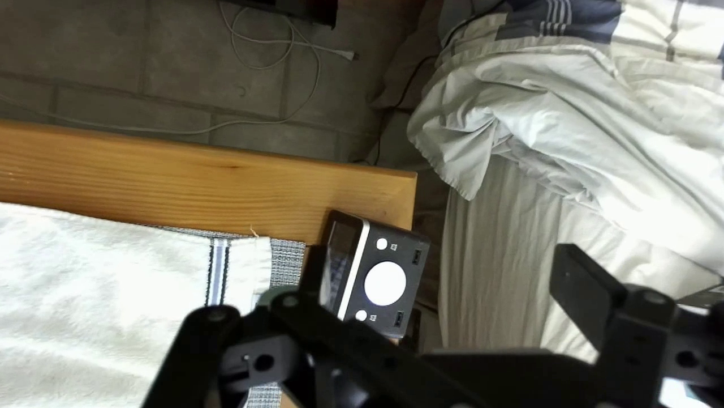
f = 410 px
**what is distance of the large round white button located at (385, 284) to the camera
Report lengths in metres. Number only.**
0.363

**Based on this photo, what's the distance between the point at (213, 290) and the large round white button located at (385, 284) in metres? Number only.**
0.155

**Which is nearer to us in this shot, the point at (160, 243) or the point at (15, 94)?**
point at (160, 243)

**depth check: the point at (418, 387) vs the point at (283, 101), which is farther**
point at (283, 101)

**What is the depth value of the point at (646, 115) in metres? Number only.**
0.511

